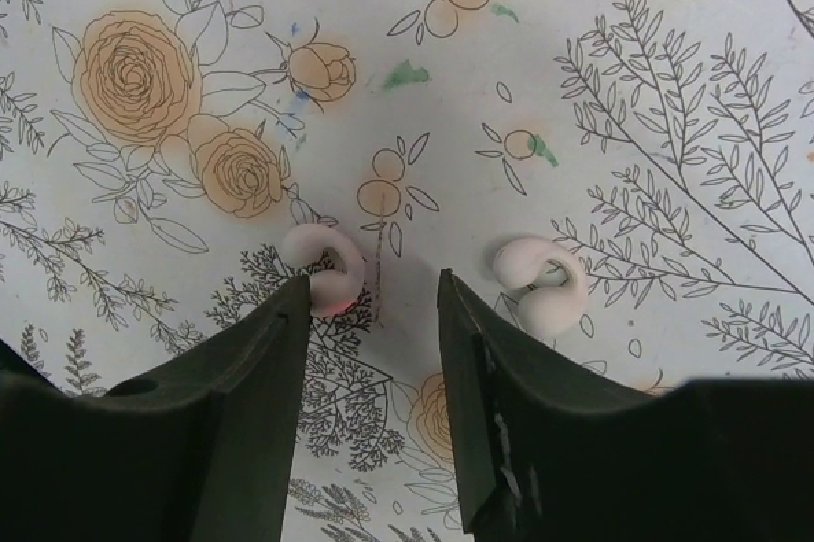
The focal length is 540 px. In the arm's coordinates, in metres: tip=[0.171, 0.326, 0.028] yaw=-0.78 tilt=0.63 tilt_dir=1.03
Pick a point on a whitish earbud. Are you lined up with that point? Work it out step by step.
Whitish earbud: at (334, 288)
Spot straight below the gripper: (382, 270)
Gap right in the picture ~ -0.013 m
Gap up in the picture ~ -0.005 m
Picture right, in the arm's axes = (cos(yaw), sin(yaw)) = (cos(-0.78), sin(-0.78)) = (0.711, -0.703)
Picture up, in the arm's axes = (-sin(yaw), cos(yaw)) = (0.703, 0.711)
Move = gap right * picture right + gap up * picture up = -0.013 * (0.711, -0.703) + (-0.005) * (0.703, 0.711) = (-0.013, 0.006) m
New position = tip + move = (0.171, 0.326) + (-0.013, 0.006) = (0.158, 0.332) m
Distance to move = sqrt((-0.013)**2 + 0.006**2) = 0.014 m
Lined up (within 0.02 m)? 0.014 < 0.02, so yes
